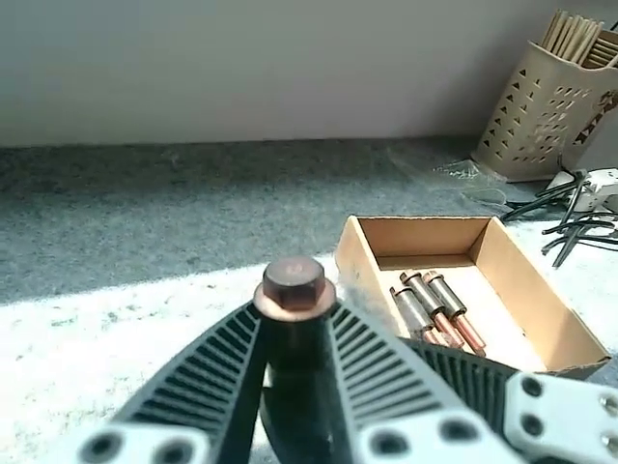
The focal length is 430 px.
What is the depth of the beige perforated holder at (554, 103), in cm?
49.2
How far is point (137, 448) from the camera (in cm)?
7.2
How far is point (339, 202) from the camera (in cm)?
44.9
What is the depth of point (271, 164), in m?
0.47
